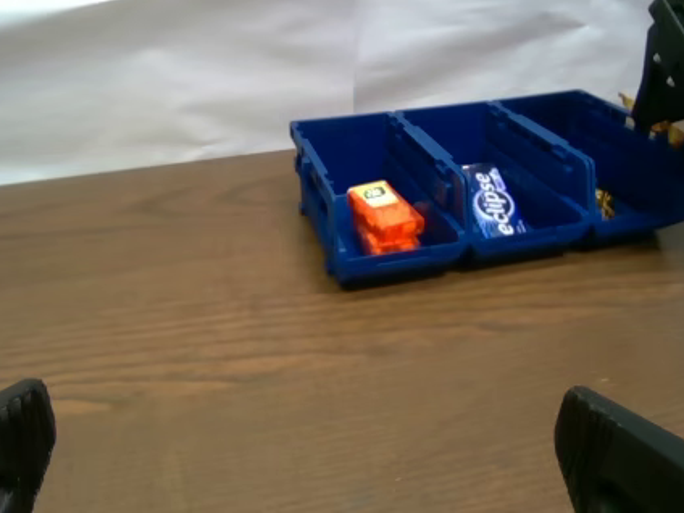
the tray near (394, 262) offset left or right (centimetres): right: 5.6
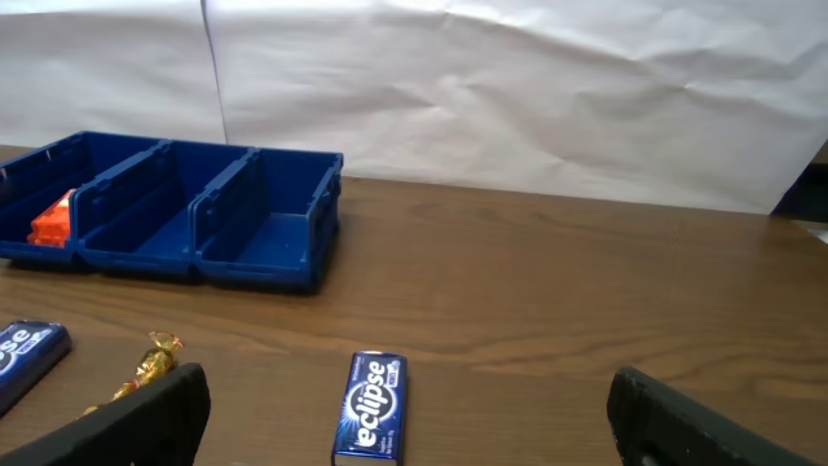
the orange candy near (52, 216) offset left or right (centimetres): left: 33.2
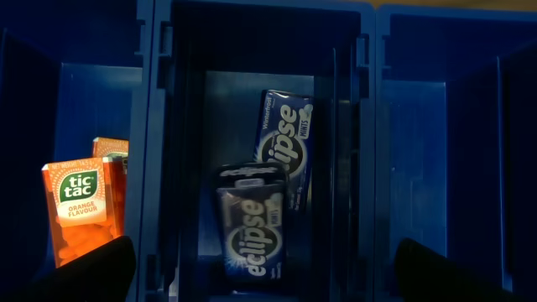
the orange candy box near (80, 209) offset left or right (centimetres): left: 10.0
